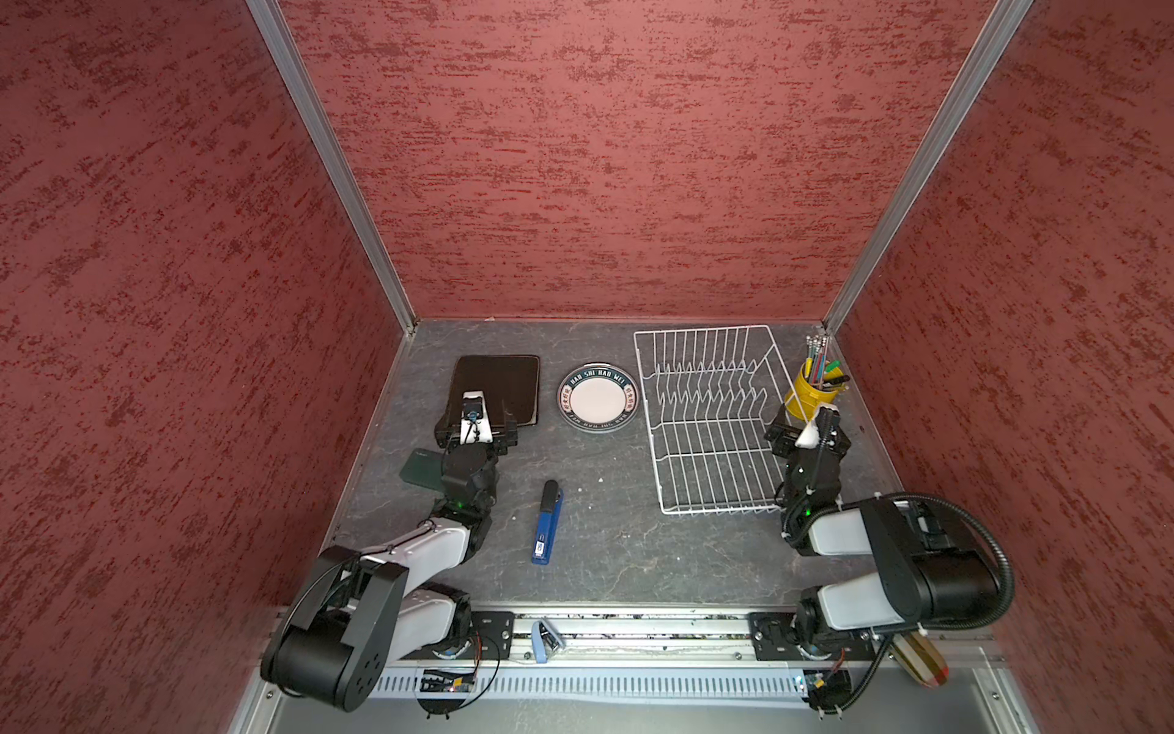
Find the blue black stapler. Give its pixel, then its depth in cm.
(552, 496), 87.1 cm
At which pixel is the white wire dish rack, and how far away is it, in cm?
(714, 417), 102.0 cm
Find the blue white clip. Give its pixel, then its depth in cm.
(543, 640), 72.7 cm
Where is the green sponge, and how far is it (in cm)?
(440, 471), 63.5 cm
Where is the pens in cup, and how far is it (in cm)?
(822, 373), 100.5 cm
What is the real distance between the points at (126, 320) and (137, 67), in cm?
30.8
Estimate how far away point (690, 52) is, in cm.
77.2
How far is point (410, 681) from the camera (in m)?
0.711
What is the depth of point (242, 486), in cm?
69.0
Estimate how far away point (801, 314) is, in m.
1.281
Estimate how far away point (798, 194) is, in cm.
99.2
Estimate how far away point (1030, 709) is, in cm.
69.8
